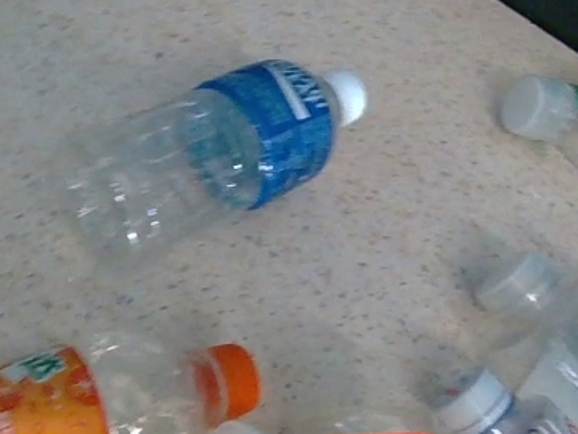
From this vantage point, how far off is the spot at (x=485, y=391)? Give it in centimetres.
27.6 cm
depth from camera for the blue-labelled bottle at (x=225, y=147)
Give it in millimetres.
261 mm
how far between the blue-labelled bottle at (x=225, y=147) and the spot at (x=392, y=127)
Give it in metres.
0.164 m
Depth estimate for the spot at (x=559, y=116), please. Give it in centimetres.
40.2 cm
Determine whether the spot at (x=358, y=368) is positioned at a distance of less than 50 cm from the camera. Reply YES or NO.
YES
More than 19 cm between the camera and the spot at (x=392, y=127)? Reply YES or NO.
YES
